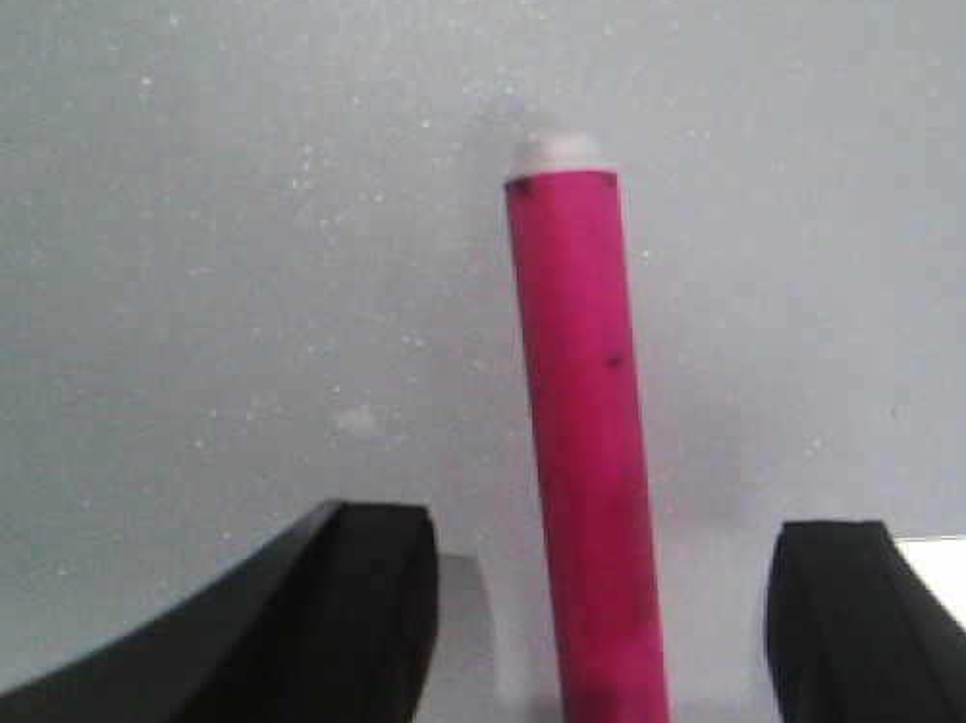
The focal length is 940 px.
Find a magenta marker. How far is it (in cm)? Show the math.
Location: (563, 197)
Edge pixels: (543, 508), (647, 497)
Apparent size = √((647 - 543)² + (508 - 497)²) = 105 px
True size ≈ 1.4 cm
Distance from the camera = focal length · true size / apparent size = 940 · 1.4 / 105 = 12.5 cm
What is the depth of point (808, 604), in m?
0.096
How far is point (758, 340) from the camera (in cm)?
14.3
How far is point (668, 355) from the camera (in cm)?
14.2
